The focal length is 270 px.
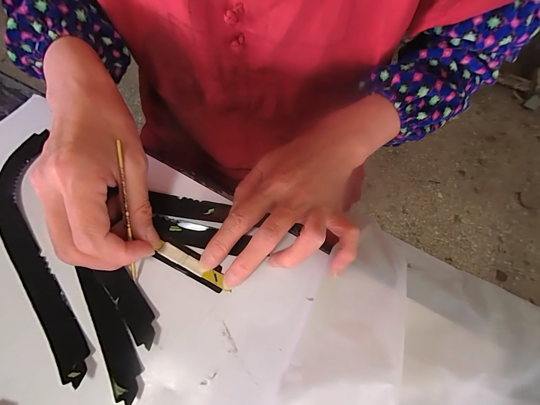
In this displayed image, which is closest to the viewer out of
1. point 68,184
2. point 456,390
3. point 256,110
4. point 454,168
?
point 68,184

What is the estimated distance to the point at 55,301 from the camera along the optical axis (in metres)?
0.19

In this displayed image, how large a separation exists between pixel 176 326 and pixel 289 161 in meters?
0.15

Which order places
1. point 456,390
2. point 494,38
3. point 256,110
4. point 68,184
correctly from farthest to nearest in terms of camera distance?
1. point 256,110
2. point 494,38
3. point 456,390
4. point 68,184

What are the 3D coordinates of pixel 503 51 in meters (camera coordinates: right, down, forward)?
(0.229, -0.148, 0.268)

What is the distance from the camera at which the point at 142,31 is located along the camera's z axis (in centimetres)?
27.8

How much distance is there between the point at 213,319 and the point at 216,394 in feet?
0.15

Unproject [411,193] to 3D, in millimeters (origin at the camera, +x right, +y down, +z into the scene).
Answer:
(604, -40, 1169)

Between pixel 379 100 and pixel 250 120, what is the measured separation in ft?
0.56

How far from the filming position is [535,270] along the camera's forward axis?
1.08 metres

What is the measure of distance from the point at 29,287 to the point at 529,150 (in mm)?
1858

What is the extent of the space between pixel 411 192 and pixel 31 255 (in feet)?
4.09

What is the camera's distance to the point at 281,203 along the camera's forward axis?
0.685ft

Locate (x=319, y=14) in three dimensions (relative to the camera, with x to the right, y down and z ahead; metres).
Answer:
(0.040, -0.154, 0.225)

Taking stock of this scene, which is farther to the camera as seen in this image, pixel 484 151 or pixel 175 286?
pixel 484 151

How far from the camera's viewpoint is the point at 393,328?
0.19m

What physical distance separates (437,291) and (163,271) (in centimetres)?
21.6

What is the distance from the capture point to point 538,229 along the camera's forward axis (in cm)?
115.8

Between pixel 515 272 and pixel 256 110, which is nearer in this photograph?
pixel 256 110

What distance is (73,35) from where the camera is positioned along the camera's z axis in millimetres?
219

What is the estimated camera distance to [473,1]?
0.726 ft

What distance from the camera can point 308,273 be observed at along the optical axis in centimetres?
22.0

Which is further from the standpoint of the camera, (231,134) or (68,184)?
(231,134)
